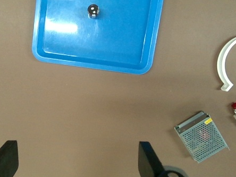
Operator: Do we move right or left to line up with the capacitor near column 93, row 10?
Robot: That's right.
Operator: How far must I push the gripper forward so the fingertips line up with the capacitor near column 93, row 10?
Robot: The capacitor near column 93, row 10: 0.378 meters.
